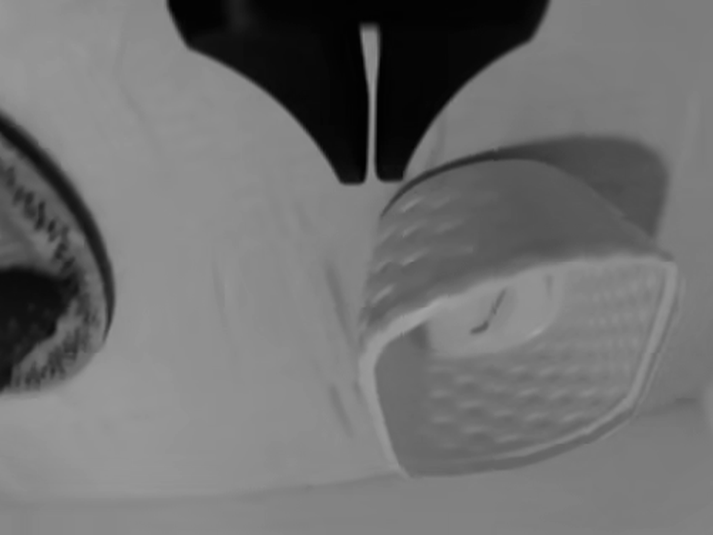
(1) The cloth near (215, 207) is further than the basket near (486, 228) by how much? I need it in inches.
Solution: 2.9 in
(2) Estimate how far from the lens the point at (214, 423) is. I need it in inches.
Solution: 21.8 in
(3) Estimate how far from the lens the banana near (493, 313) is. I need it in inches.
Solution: 17.5 in
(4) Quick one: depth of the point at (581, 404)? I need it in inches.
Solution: 16.1 in
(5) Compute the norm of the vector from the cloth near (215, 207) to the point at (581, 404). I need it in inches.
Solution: 12.5 in
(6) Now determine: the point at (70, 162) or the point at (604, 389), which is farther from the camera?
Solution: the point at (604, 389)
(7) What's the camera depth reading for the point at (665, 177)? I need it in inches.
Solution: 14.9 in
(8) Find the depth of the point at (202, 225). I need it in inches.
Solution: 14.4 in
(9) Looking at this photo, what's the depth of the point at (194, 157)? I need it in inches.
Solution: 12.8 in
